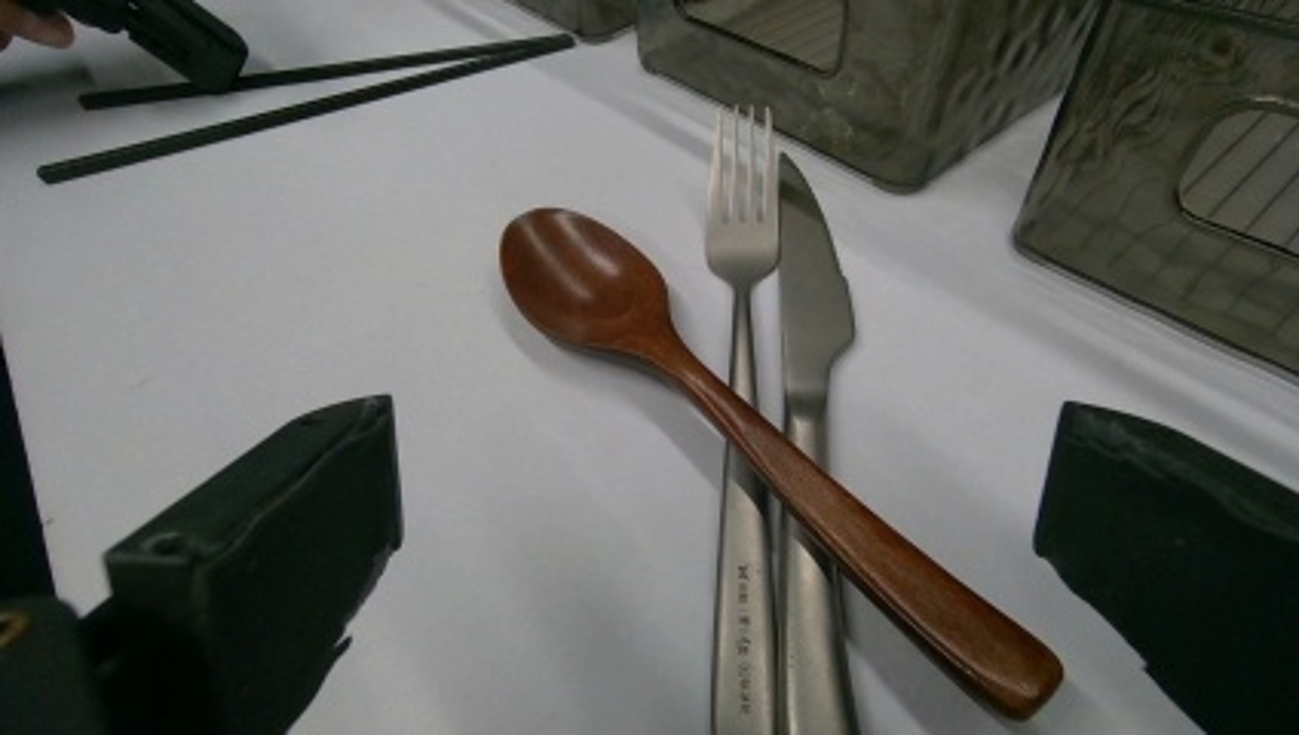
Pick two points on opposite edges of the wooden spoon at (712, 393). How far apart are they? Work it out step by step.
Actual size: about 17.4 cm
Edges: (510, 224), (1057, 682)
Apparent size = sqrt((1057 - 510)^2 + (682 - 224)^2) = 713 px
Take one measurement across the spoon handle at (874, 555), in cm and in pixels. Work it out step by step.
Actual size: about 8.3 cm
Edges: (711, 418), (1046, 700)
Apparent size = sqrt((1046 - 711)^2 + (700 - 418)^2) = 438 px
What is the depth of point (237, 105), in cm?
32.1
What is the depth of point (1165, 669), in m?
0.072
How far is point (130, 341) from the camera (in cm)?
21.9
